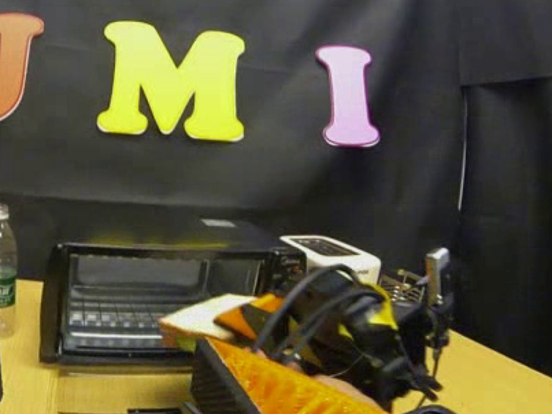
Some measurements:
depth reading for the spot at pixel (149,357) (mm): 506
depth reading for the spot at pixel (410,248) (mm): 1125
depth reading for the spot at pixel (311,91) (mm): 1019
